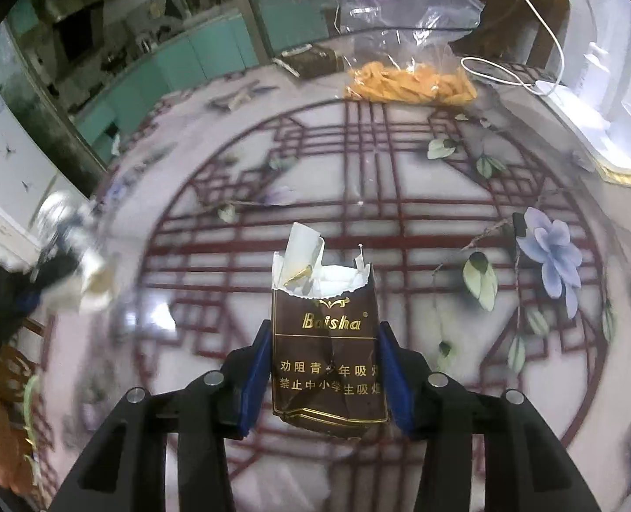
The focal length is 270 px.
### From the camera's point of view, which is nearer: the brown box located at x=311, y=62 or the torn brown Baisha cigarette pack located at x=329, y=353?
The torn brown Baisha cigarette pack

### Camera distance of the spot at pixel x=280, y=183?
24.0 centimeters

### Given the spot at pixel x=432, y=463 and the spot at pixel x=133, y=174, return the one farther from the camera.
The spot at pixel x=133, y=174

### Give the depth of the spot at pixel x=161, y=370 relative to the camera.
17.4 centimeters

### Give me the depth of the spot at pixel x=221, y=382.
7.2 centimeters

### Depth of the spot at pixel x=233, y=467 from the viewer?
13.1 centimeters

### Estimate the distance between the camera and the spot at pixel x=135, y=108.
162.8 centimeters

